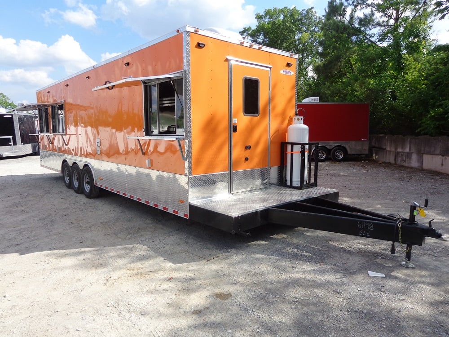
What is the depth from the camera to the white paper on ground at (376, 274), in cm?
356.2
